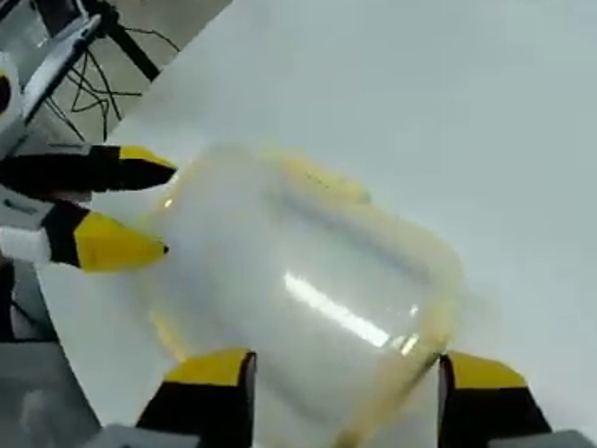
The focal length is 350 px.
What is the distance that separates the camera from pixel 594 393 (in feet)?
0.379

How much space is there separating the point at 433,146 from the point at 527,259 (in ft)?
0.343

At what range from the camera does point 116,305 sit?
307 millimetres

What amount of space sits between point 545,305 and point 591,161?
0.102 m

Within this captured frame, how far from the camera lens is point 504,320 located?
159mm

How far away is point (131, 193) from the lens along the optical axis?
384 millimetres

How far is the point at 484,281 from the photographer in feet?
0.572

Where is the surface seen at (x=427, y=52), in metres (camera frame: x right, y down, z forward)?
(0.114, -0.155, 0.276)

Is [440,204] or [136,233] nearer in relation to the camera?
[136,233]

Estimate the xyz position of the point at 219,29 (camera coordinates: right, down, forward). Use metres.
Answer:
(-0.143, -0.325, 0.522)

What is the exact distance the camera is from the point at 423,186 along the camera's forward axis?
0.717ft

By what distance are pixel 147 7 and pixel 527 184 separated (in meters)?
5.997

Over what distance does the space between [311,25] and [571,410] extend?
0.453m

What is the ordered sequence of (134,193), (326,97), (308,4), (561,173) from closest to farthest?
1. (561,173)
2. (326,97)
3. (134,193)
4. (308,4)

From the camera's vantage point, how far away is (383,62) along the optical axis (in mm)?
294

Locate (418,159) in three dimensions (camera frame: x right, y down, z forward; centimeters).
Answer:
(8.3, -4.4, 23.0)

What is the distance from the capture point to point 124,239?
168mm

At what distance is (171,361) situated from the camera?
0.246m

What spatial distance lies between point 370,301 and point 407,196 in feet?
0.258

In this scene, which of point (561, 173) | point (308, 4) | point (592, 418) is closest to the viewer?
point (592, 418)

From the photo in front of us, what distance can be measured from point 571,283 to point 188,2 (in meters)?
4.417

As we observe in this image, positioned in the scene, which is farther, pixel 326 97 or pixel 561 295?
pixel 326 97

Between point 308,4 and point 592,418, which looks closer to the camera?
point 592,418
